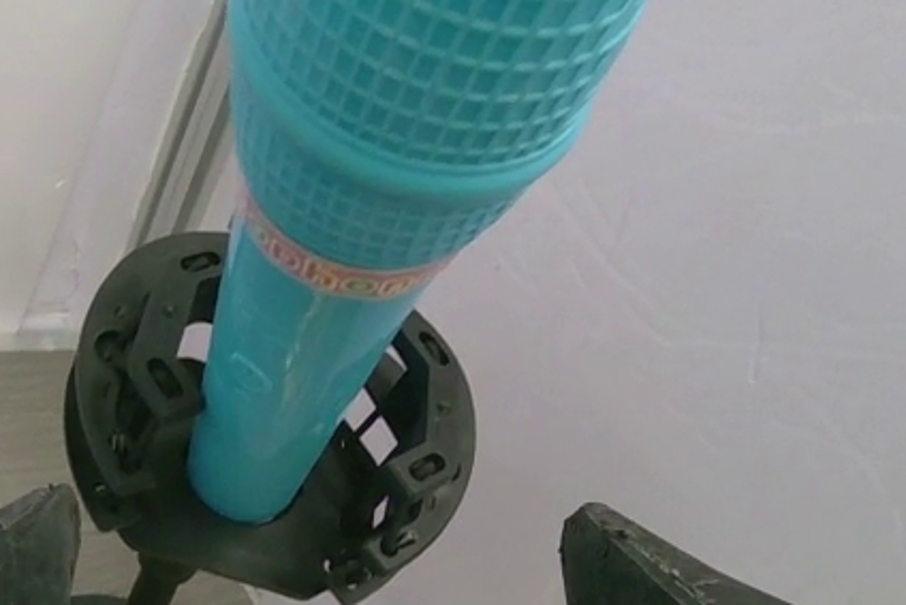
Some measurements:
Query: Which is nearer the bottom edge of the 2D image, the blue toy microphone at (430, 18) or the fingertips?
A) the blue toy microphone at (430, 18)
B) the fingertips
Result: B) the fingertips
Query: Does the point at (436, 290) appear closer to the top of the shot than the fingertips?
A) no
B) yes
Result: B) yes
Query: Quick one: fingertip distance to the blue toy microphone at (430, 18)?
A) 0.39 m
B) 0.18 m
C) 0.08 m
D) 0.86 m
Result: C) 0.08 m
